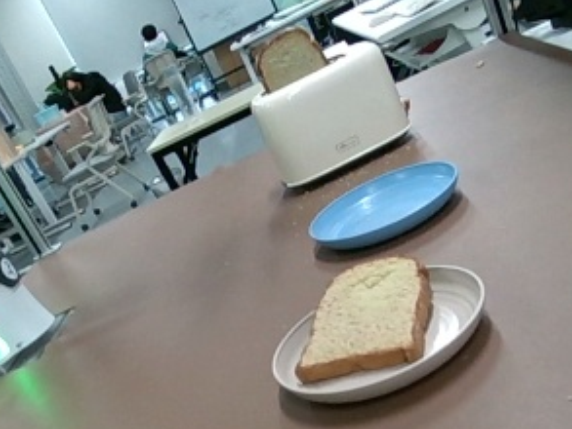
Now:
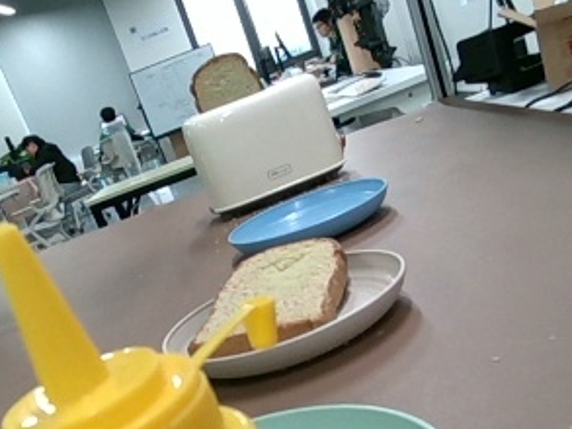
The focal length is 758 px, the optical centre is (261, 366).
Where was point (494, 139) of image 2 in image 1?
[559, 103]
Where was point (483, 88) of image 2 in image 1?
[544, 23]
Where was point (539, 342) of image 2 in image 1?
out of view
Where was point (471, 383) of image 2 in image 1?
[549, 423]
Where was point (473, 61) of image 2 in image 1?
out of view
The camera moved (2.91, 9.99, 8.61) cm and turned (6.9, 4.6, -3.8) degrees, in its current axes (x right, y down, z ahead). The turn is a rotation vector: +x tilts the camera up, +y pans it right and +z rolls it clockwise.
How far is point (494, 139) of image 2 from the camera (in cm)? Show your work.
In image 1: (559, 103)
Lens distortion: small
Corrected for the turn = (559, 103) rotated by (-6.9, -4.6, 3.8) degrees = (495, 224)
Disparity in y = 224 - 139 = 85 px
Pixels from centre = 224 - 366 = -142 px
Depth = (focal length * move down - pixels from centre * move ahead) / disparity = (758 * 9.99 - (-142) * 8.61) / 85 = (7572.42 - (-1222.62)) / 85 = 8795.04 / 85 = 103.5 cm
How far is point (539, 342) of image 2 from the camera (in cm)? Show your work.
In image 1: out of view, so can't triangulate
Estimated depth ≈ 42.9 cm
